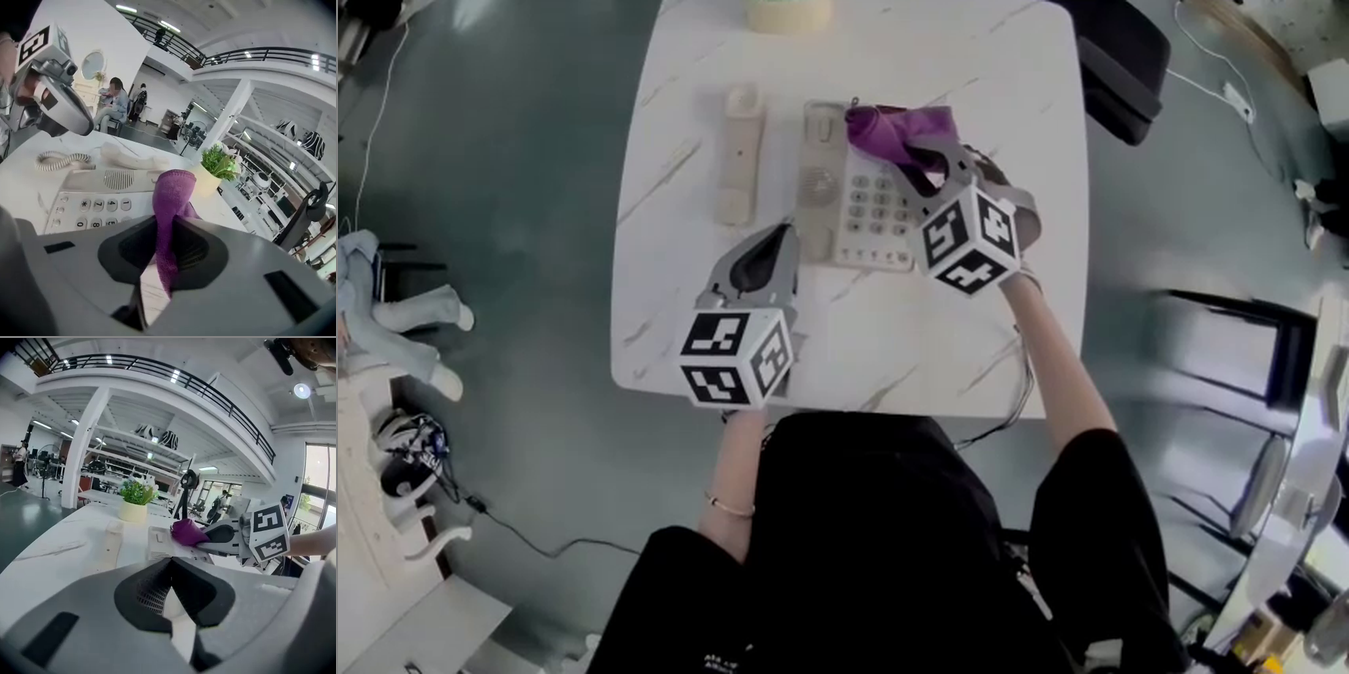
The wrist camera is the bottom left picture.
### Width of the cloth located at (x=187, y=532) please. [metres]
0.077 m.

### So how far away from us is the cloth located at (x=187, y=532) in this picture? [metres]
0.229 m.

